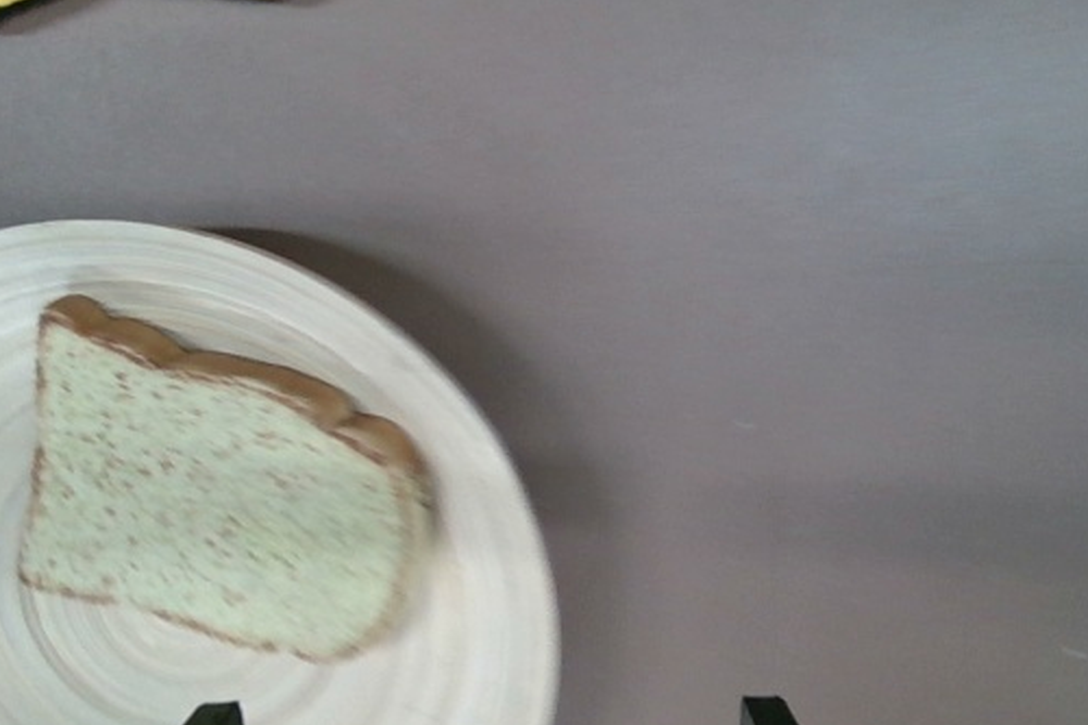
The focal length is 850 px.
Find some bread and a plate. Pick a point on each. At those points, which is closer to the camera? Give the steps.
Bread: at (218, 493), depth: about 29.7 cm
Plate: at (9, 704), depth: about 34.3 cm
Depths: 29.7 < 34.3
Closer: bread
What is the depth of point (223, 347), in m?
0.290
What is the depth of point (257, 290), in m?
0.273
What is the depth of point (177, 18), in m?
0.292
